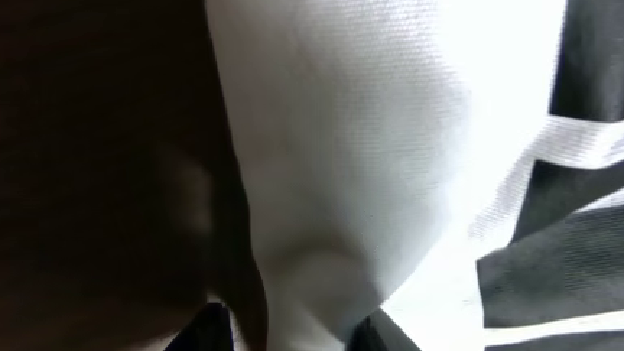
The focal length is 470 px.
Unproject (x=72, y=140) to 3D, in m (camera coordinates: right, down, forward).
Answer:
(-0.043, -0.006, 0.083)

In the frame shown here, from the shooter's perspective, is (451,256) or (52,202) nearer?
(52,202)

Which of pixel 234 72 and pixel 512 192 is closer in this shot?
pixel 234 72

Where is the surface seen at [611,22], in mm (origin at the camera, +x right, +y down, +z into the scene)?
(67, -34, 106)

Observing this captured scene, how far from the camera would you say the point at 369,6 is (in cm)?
8.4

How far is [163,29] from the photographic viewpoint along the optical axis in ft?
0.28

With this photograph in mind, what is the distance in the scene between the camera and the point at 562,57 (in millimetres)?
107

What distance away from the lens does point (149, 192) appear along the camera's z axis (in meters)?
0.09

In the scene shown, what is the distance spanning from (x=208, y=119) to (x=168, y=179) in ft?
0.05

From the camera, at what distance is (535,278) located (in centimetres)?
12.4

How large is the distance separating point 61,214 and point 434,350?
9.3 cm

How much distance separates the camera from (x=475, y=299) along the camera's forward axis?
11.9 centimetres

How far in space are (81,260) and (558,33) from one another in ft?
0.36

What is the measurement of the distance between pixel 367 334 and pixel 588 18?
8.4 centimetres

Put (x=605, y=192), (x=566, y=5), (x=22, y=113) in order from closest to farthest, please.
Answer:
(x=22, y=113), (x=566, y=5), (x=605, y=192)

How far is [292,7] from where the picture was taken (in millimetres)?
82

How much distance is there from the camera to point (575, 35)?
0.345 feet

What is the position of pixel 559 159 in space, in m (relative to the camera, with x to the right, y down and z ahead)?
(0.059, -0.004, 0.115)

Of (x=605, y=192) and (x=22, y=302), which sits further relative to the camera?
(x=605, y=192)

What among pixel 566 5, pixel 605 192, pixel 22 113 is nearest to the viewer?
pixel 22 113

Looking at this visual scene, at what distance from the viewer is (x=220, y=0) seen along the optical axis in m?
0.08

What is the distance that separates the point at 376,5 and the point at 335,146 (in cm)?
2.7
